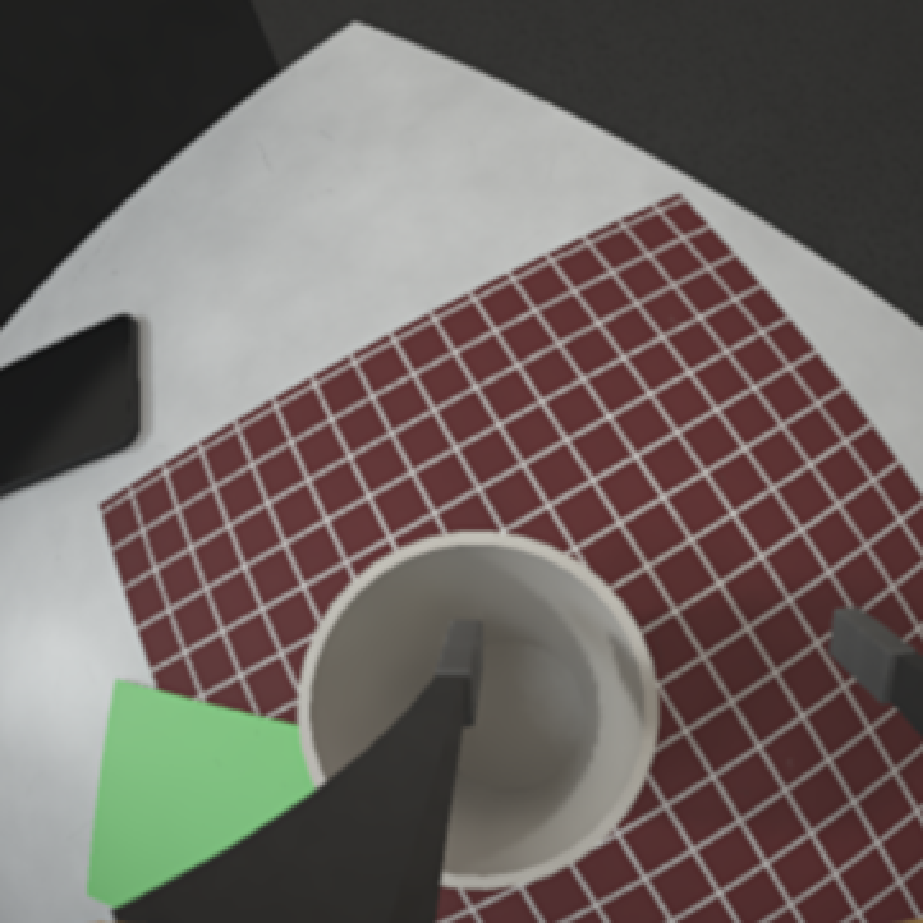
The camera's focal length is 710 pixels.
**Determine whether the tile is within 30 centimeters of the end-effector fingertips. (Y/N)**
Y

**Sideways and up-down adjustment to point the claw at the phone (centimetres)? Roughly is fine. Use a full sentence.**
To center the phone on the tool axis, the gripper moves 27 centimeters left and 4 centimeters up.

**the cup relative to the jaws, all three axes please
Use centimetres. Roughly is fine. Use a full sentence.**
My fingers reach the cup once I move 3 centimeters left, 5 centimeters down and 8 centimeters forward.

